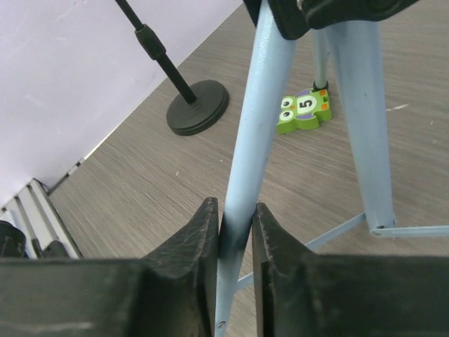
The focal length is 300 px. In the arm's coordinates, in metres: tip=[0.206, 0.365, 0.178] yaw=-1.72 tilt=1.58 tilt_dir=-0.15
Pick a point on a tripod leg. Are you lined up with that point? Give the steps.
Tripod leg: at (273, 49)
Spot straight below the gripper: (312, 302)
Gap right in the image ≈ 0.043 m, after correcting for the viewing angle (in raw pixels, the point is left of the landing spot)
Gap up in the image ≈ 0.004 m
Image right, in the arm's axes = (cos(yaw), sin(yaw)) = (cos(-1.72), sin(-1.72)) = (-0.149, -0.989)
Image up, in the arm's axes = (-sin(yaw), cos(yaw)) = (0.989, -0.149)
Move = gap right · image right + gap up · image up = 0.043 · (-0.149, -0.989) + 0.004 · (0.989, -0.149) = (-0.002, -0.043) m
New position = tip + move = (0.206, 0.365) + (-0.002, -0.043) = (0.204, 0.322) m
Distance to move = √((-0.002)² + (-0.043)²) = 0.043 m
Lined up (within 0.02 m)? 0.043 ≥ 0.02, so no
